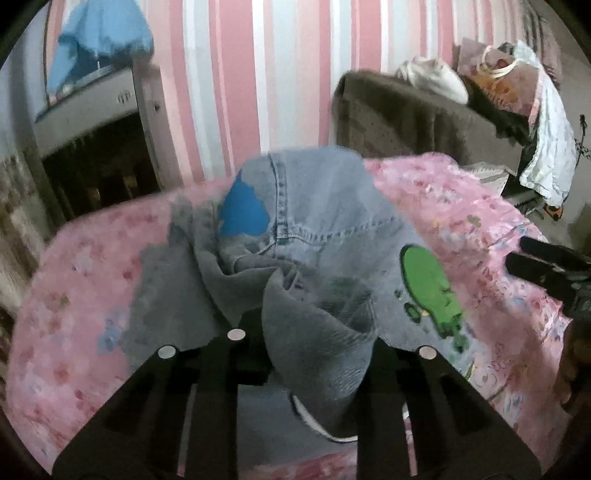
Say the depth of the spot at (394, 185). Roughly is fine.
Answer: About 37 centimetres
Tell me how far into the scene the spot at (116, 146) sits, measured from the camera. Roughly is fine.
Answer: About 40 centimetres
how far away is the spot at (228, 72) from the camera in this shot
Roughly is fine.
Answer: About 62 centimetres
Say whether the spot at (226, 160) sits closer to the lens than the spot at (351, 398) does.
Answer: No
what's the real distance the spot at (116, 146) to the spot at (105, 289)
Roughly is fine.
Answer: About 40 centimetres
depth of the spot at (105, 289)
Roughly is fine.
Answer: About 20 centimetres
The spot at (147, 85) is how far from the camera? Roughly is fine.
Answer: About 41 centimetres
